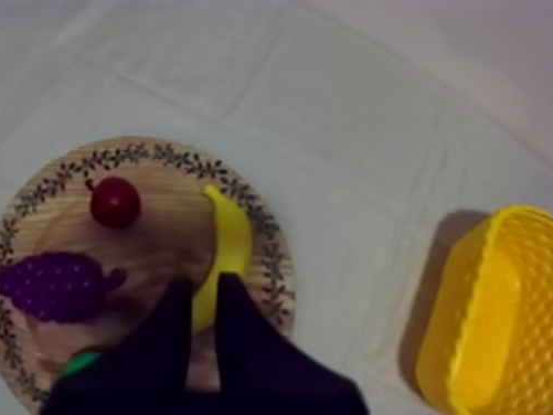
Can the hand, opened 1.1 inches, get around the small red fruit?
no
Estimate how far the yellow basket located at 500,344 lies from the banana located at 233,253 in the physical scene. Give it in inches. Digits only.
13.3
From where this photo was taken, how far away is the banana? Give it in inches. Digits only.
14.6
